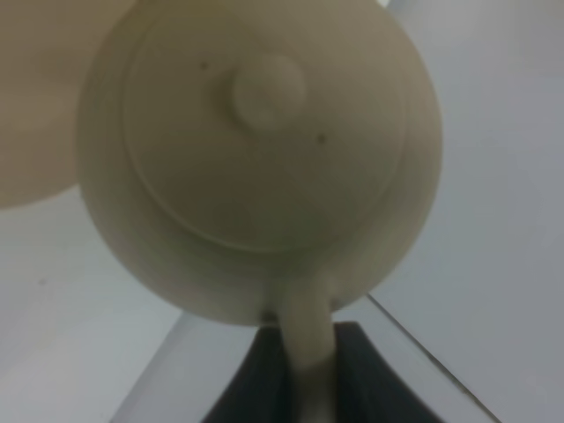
Ranking the surface at 27,371 and the surface at 472,407 by distance from the camera, which comes out farther?
the surface at 472,407
What distance is there between the surface at 537,344 and the surface at 11,379?
15.7 inches
Compute the depth of the surface at 537,344 in camera coordinates.
17.2 inches
How far is the surface at 439,23 from where the picture was taken?
16.9 inches
I'd like the distance from the camera to the surface at 318,346.
4.0 inches
Is the surface at 11,379 less than 30 inches out from the lens? Yes or no?
yes
Tell me the distance from the viewpoint to the surface at 140,397.
26.0 inches
How far off is the surface at 27,371 from the surface at 472,407?
14.4 inches
